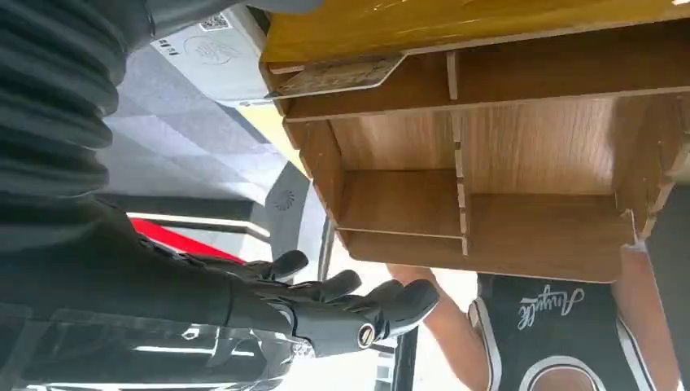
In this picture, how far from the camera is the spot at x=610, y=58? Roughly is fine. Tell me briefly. I'd estimate 153 mm.
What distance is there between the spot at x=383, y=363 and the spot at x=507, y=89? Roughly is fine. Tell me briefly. My estimate is 3572 mm.
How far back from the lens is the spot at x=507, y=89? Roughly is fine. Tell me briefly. About 164 mm.
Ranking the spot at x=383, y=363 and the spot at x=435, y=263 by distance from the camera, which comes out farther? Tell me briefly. the spot at x=383, y=363
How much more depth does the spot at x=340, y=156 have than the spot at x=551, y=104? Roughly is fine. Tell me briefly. About 79 mm further away.
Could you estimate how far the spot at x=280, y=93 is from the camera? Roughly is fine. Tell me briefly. Roughly 155 mm from the viewpoint.
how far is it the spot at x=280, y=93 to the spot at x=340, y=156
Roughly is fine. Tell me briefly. approx 133 mm
